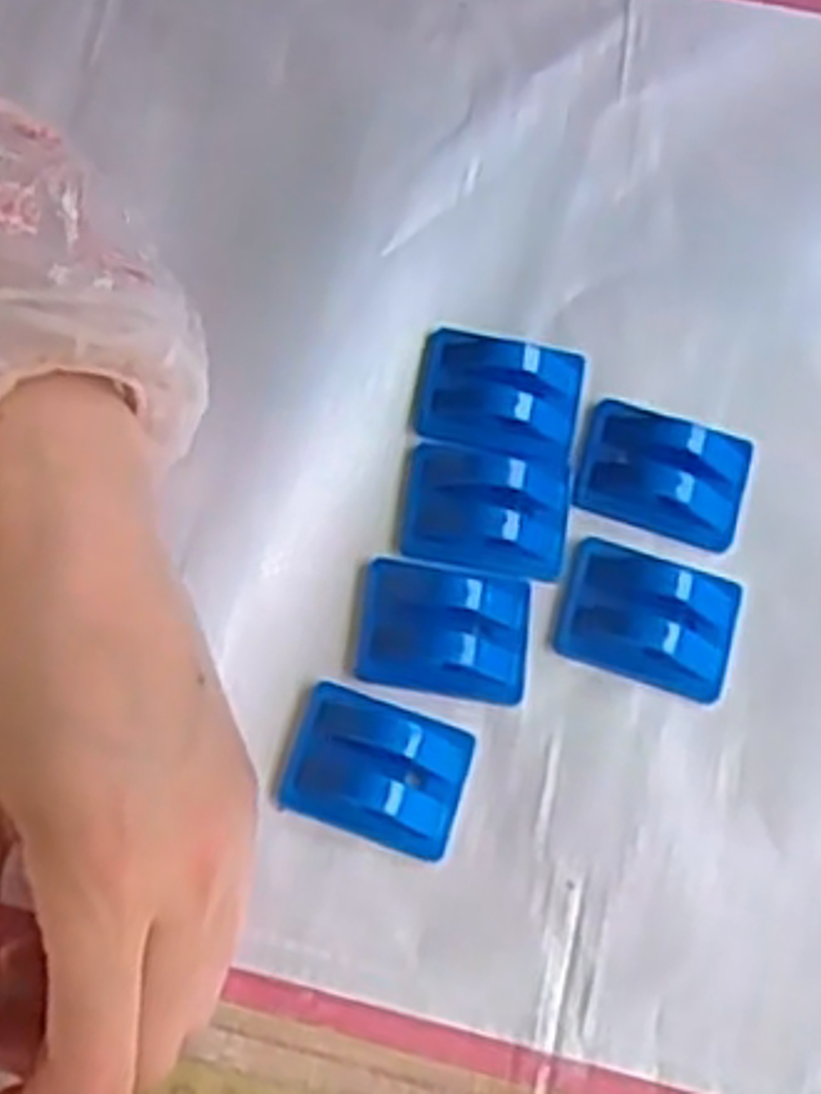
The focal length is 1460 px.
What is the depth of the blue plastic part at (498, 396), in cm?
41.4
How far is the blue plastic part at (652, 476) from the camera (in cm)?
40.1
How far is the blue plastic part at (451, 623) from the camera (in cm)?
38.8
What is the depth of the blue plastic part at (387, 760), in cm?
37.3
